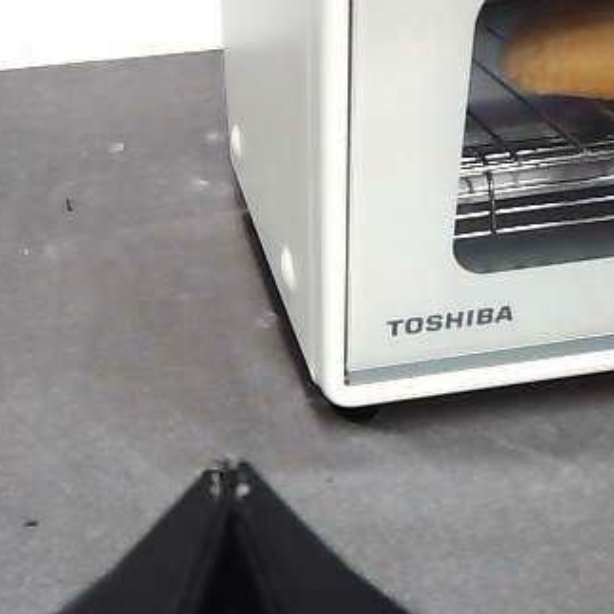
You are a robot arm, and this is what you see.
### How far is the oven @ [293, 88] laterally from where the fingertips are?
My estimate is 18 mm right.

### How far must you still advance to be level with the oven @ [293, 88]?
160 mm or so.

